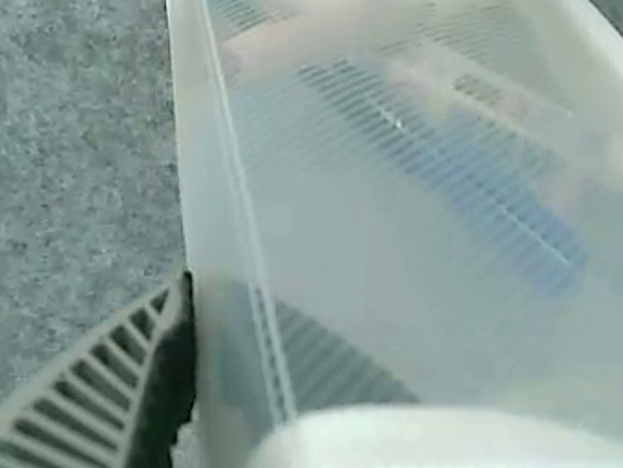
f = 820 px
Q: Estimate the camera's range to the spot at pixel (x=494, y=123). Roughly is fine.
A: 10 in
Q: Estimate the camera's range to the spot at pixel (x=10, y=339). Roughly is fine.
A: 9 in
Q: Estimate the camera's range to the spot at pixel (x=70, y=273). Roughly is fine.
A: 9 in
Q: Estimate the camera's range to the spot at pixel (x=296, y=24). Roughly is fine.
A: 9 in
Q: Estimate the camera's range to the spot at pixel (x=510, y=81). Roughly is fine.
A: 10 in
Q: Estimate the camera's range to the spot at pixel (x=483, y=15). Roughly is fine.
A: 10 in
